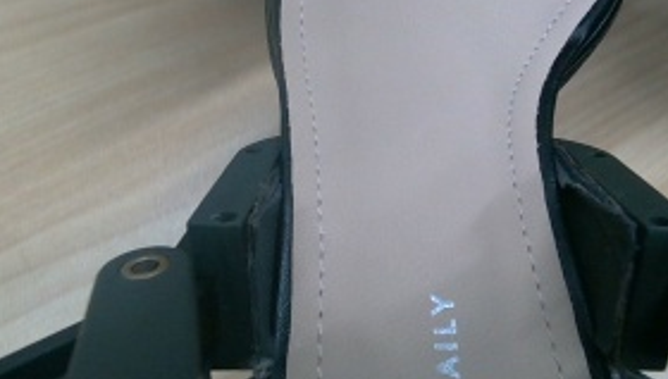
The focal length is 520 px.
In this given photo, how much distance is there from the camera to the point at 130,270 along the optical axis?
0.250 ft

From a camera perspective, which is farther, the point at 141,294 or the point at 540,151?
the point at 540,151

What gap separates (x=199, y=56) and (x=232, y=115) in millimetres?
31

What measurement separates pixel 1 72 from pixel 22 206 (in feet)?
0.186

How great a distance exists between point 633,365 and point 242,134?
0.168 meters

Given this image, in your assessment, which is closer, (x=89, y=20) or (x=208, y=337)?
(x=208, y=337)

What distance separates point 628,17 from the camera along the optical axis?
242 mm

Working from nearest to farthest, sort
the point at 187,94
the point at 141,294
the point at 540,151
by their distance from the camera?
the point at 141,294
the point at 540,151
the point at 187,94

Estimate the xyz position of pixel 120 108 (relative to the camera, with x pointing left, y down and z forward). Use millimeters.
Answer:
(83, -32, 214)

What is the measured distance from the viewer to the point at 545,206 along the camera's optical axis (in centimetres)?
8.8

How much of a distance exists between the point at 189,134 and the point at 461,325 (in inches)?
6.20

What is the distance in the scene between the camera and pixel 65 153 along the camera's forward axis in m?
0.207

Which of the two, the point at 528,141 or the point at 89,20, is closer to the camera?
the point at 528,141

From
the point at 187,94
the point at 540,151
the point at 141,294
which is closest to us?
the point at 141,294

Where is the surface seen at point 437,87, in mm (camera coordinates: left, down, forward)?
(-21, -20, 100)

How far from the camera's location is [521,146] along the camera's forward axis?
9.3 centimetres

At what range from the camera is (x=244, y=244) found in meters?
0.079

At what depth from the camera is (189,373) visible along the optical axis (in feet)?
0.189

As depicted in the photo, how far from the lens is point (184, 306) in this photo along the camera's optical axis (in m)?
0.068

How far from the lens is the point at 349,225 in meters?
0.091

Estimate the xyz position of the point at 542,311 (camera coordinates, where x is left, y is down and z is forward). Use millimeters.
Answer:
(-34, 20, 80)

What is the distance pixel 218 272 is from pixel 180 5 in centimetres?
18.2

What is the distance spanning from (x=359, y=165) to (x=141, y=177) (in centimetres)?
13.4
